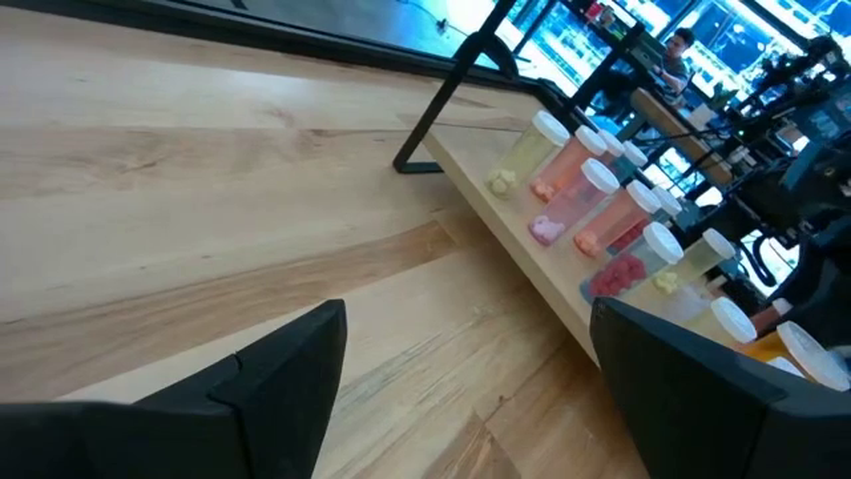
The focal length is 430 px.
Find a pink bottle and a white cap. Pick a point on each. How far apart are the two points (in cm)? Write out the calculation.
Pink bottle: pixel (595, 184), depth ≈ 26.7 cm
White cap: pixel (662, 244), depth ≈ 25.0 cm
Difference across the image ≈ 5.0 cm
Depth difference = 26.7 − 25.0 = 1.7 cm
Straight-line distance = √(difference across the image² + depth difference²) = √(5.0² + 1.7²) = 5.3 cm
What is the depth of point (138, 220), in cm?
19.5
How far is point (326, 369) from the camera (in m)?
0.091
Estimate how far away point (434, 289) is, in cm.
27.5
